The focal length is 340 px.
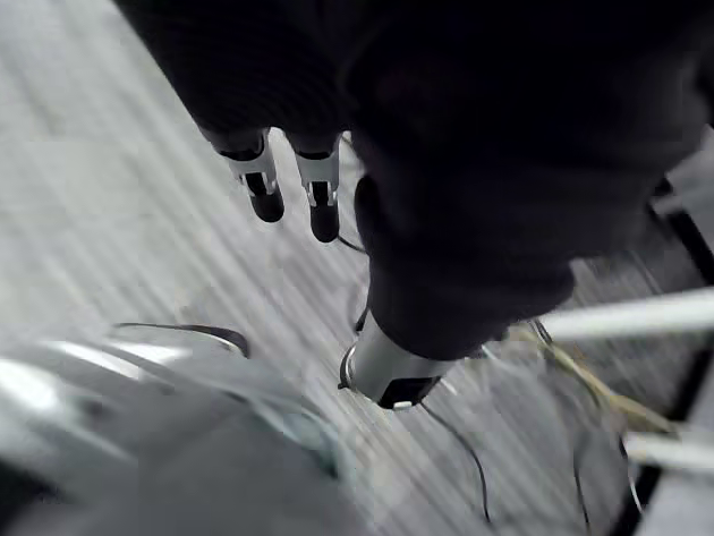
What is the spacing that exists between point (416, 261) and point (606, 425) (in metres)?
1.039

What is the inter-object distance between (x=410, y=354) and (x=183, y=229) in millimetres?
564

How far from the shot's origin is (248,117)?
87mm

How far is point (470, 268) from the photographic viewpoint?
7.0 cm

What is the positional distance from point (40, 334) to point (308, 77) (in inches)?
23.13

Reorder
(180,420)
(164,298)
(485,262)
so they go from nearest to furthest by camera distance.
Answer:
(485,262)
(180,420)
(164,298)

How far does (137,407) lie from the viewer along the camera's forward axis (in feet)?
0.678

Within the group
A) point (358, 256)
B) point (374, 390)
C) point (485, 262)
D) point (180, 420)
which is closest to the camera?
point (485, 262)

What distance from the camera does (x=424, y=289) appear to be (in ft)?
0.247

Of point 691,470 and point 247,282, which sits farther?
point 691,470

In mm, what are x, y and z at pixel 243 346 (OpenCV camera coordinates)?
(-185, 129, 562)

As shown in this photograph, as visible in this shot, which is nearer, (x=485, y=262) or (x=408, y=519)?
(x=485, y=262)

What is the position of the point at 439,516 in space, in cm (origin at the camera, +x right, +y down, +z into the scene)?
(15.7, 47.4, 63.6)

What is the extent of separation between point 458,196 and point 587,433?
999mm

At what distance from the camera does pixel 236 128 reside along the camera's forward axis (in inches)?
3.64

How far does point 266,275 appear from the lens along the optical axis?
604 mm

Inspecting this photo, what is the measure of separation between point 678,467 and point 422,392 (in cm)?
111.2

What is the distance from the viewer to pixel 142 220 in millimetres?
549

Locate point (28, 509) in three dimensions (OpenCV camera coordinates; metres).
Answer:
(-0.142, 0.105, 0.146)

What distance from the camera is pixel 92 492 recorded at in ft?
0.532

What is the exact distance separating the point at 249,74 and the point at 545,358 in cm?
90.7

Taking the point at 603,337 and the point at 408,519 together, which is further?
the point at 603,337

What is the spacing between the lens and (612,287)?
0.952 meters
